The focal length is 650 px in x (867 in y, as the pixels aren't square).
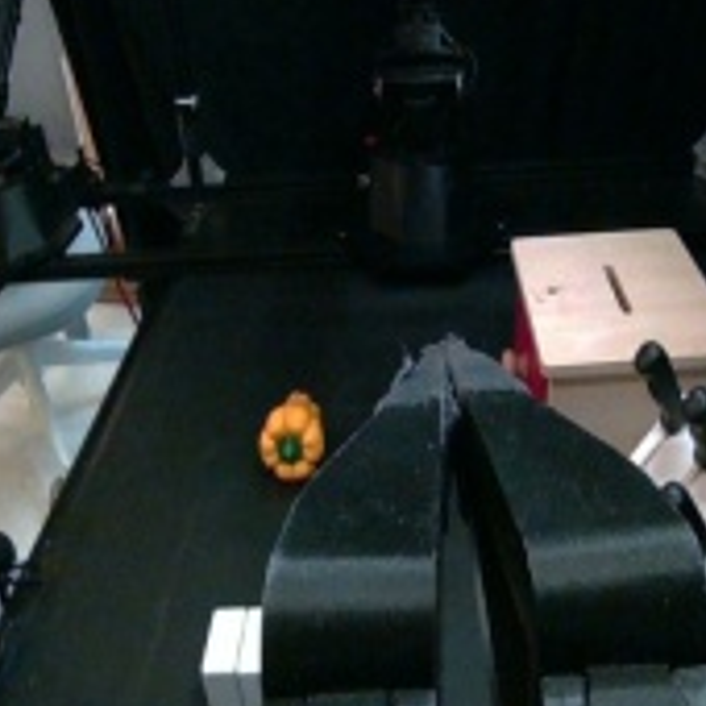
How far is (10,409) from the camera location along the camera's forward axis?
1.711 metres

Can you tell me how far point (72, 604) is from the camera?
50.6 cm

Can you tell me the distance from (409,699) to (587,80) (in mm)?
982

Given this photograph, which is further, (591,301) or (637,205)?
(637,205)

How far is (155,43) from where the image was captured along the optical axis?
3.221 ft

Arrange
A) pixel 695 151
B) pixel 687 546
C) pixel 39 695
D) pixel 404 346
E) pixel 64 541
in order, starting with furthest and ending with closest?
pixel 695 151 > pixel 404 346 > pixel 64 541 > pixel 39 695 > pixel 687 546

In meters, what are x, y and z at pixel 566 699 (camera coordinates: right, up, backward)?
(0.023, -0.028, -0.071)

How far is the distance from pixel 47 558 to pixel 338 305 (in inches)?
13.78

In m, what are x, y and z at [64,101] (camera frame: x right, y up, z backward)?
(-0.543, 0.357, -1.266)

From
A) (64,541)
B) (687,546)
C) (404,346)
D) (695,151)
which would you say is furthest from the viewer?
(695,151)

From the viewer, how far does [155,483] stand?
0.586 m

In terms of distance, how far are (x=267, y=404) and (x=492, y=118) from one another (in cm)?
53.8

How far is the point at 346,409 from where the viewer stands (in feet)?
2.067

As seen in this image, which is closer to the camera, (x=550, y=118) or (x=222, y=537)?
(x=222, y=537)

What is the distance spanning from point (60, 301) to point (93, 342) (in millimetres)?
364

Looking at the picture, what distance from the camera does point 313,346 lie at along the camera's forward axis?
706 mm

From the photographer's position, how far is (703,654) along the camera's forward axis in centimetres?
7.0

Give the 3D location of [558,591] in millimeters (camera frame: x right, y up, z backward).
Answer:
(23, -20, -72)

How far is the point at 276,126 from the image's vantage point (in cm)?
100.6

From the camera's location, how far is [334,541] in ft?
0.262

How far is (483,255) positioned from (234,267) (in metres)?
0.302

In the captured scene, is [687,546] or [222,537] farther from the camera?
[222,537]

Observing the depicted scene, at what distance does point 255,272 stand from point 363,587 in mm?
762
